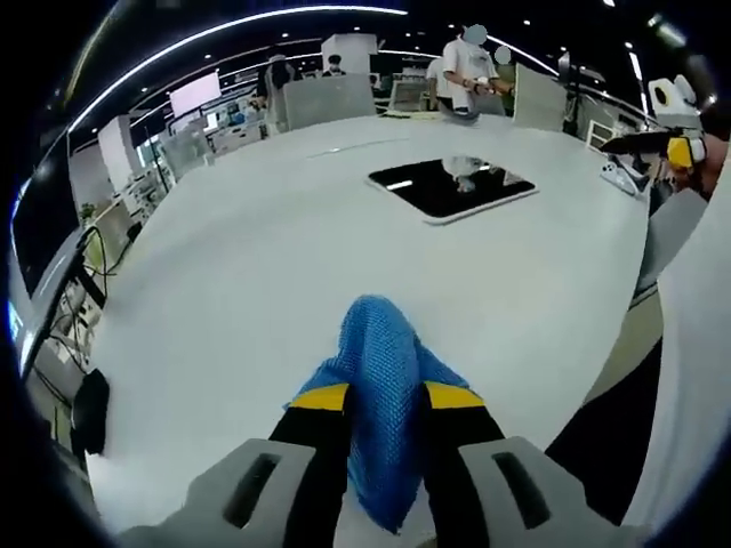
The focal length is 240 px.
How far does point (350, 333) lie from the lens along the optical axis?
13.3 cm

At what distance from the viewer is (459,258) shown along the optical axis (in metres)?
0.205

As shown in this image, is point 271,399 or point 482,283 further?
point 482,283

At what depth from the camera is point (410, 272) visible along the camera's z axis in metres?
0.196

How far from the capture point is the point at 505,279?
18.4cm

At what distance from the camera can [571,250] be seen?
0.205m

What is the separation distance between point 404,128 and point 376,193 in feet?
1.700

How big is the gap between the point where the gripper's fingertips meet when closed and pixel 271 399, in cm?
6.9

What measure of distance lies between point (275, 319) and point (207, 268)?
13.5 cm

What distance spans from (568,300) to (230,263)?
13.13 inches

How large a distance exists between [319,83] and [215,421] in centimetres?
132.0

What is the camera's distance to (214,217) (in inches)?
12.51

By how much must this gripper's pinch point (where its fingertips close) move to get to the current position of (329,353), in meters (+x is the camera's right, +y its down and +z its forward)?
(-0.030, -0.002, 0.025)

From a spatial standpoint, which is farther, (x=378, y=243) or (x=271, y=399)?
(x=378, y=243)

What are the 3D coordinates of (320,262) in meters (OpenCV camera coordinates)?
(-0.053, -0.016, 0.214)

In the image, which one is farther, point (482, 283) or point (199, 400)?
point (482, 283)

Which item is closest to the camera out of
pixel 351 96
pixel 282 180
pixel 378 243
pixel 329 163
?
pixel 378 243

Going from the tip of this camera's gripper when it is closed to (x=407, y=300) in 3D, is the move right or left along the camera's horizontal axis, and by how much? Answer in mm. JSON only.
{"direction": "right", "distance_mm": 23}

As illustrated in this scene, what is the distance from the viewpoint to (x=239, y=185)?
0.410m

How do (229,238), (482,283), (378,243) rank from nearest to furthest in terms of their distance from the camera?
(482,283)
(378,243)
(229,238)

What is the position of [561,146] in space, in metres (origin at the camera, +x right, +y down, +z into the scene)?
(0.747, -0.544, 0.661)

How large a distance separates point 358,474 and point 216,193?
1.783ft

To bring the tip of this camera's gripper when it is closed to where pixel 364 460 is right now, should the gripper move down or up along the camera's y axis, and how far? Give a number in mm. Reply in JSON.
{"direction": "down", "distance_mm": 26}

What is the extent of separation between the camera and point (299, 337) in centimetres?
15.9

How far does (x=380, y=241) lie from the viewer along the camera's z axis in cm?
22.9

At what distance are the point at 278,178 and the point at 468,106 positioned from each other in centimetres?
155.5

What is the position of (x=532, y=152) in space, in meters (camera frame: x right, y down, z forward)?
(0.428, -0.354, 0.502)
